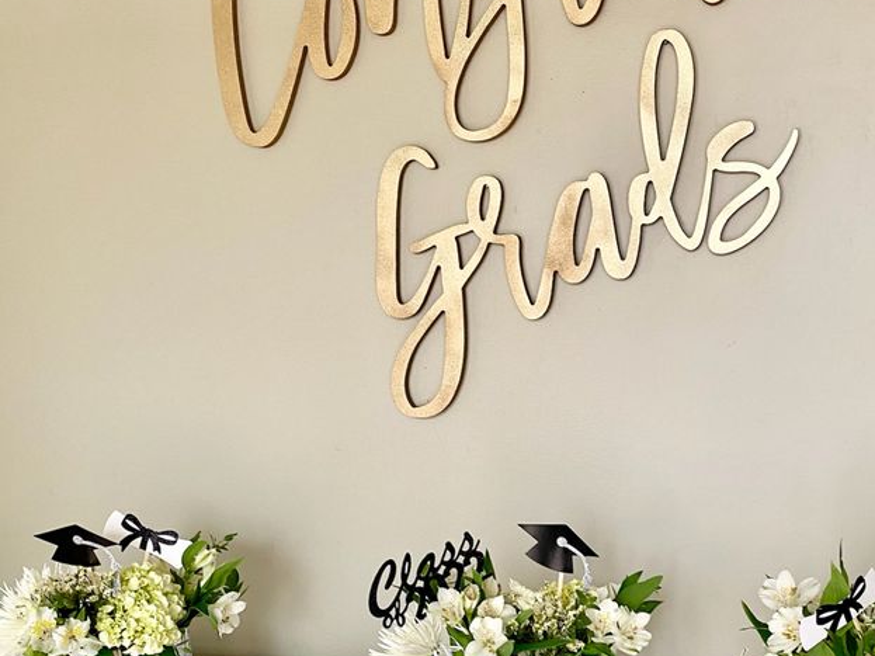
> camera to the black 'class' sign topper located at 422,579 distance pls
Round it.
Its depth is about 56 in.
